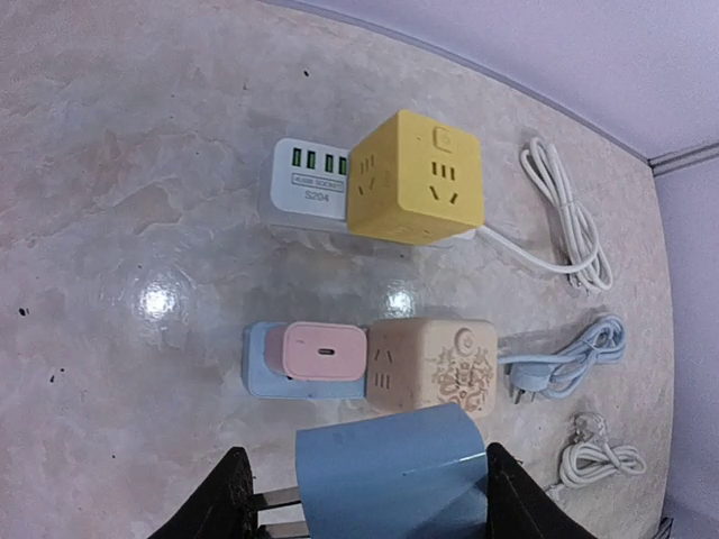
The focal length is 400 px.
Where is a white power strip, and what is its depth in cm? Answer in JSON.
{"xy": [306, 176], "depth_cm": 23.7}
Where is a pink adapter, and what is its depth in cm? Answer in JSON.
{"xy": [303, 350], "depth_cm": 18.1}
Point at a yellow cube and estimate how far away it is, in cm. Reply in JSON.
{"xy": [416, 171], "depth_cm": 19.9}
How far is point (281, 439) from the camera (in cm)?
23.6
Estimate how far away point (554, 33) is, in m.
0.341
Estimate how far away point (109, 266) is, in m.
0.203
